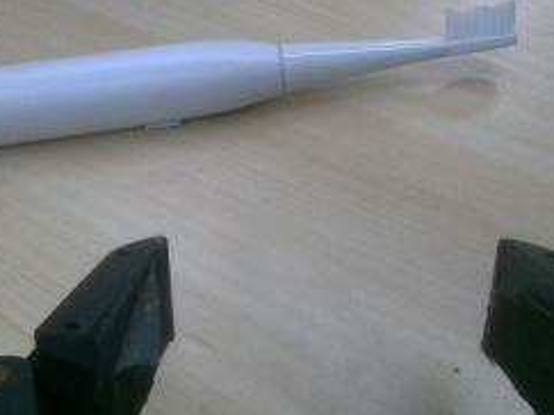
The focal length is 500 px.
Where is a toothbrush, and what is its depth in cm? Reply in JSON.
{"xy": [76, 92], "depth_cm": 16.0}
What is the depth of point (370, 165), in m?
0.160
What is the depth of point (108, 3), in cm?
20.7
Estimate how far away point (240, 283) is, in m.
0.140
